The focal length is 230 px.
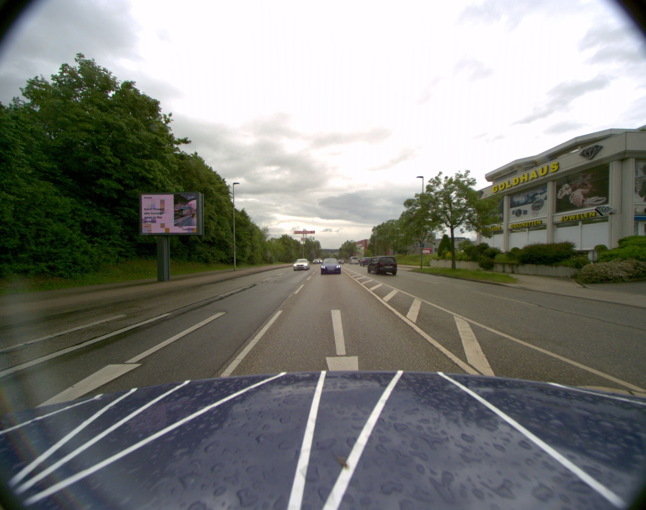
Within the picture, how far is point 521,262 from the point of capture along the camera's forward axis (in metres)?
20.1

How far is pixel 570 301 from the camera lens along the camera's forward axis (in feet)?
27.5

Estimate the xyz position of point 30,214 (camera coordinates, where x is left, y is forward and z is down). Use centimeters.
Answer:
(1465, 1132, -214)

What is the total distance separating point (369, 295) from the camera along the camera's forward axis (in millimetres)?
9384

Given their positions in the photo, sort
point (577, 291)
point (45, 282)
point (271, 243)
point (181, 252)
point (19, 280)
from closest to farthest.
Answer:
point (577, 291)
point (19, 280)
point (45, 282)
point (181, 252)
point (271, 243)

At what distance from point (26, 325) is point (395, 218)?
70484mm

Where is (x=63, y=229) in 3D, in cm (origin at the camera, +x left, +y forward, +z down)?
(1451, 1264, -154)

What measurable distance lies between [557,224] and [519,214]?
14.5 feet

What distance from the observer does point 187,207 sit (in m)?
14.5

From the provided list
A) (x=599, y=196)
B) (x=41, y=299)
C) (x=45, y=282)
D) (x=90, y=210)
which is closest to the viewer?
(x=41, y=299)

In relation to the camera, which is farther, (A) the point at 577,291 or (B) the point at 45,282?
(B) the point at 45,282

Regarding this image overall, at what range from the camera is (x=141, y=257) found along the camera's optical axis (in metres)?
20.7

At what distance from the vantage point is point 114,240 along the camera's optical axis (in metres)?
16.4

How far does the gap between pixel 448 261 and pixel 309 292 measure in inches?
1079

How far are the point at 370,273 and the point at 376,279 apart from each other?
17.8 feet

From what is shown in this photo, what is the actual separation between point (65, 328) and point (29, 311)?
3.03 meters

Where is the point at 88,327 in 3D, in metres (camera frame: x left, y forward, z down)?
(6.18, 5.96, 1.83)

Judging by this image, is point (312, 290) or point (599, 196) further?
point (599, 196)

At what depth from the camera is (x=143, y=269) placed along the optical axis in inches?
734

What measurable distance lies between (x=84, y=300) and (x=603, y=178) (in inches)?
1377

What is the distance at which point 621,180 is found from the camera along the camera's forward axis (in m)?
17.6

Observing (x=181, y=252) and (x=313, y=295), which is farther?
(x=181, y=252)

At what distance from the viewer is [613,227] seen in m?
17.8
